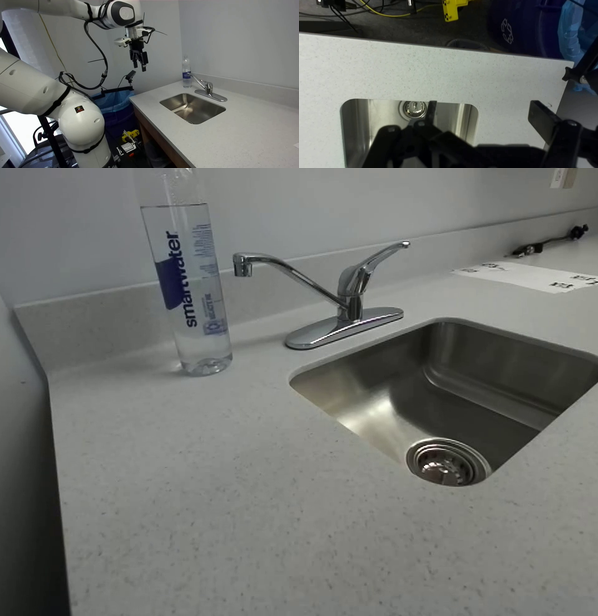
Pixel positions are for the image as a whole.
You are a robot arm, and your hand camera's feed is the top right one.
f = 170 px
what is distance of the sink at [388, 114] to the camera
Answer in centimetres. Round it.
64 centimetres

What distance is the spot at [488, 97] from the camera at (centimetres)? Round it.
49 centimetres

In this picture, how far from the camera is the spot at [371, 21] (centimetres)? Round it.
116 centimetres

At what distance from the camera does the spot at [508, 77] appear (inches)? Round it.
19 inches

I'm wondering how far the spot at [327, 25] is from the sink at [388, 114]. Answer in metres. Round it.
0.54 metres

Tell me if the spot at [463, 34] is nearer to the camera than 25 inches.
No

